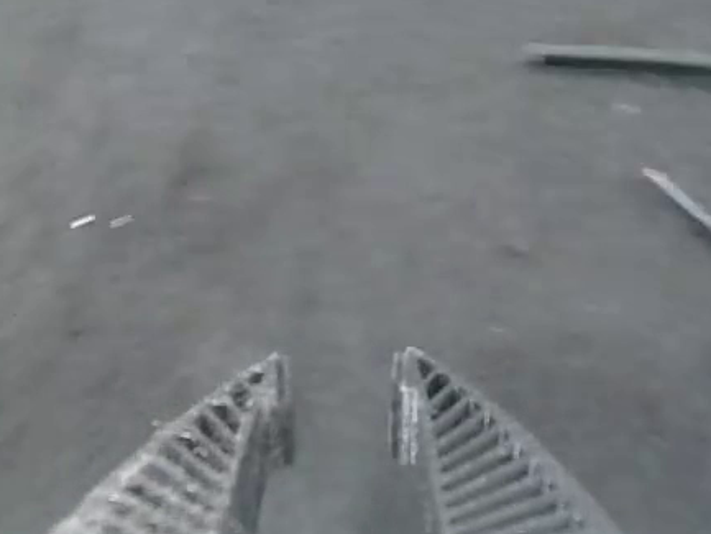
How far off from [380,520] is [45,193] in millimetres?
101

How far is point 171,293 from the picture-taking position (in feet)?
0.524

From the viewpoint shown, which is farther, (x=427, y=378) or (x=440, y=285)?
(x=440, y=285)

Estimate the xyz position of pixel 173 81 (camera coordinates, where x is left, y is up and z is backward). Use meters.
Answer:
(0.042, 0.042, -0.172)

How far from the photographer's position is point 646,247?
0.514ft

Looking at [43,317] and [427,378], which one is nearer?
[427,378]

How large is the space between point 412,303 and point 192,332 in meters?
0.047

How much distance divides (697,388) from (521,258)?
0.142 ft

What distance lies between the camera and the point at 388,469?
0.486ft

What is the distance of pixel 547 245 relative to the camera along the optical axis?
158 mm

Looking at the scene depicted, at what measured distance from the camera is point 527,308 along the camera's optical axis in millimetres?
155

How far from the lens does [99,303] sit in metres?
0.160

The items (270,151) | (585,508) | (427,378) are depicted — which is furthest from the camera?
(270,151)

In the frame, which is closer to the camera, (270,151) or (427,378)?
(427,378)

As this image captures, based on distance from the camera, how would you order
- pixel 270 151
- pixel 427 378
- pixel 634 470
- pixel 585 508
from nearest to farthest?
pixel 585 508
pixel 427 378
pixel 634 470
pixel 270 151

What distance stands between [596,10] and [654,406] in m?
0.089

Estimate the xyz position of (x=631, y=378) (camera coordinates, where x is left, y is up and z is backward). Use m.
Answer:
(-0.056, -0.023, -0.150)

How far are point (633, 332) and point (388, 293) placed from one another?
0.166 ft

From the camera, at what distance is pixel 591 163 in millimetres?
162

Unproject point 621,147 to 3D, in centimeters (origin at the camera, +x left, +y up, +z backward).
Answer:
(-5.8, 2.6, -16.3)

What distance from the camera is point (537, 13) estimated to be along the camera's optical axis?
0.172 m

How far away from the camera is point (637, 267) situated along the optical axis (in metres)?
0.156
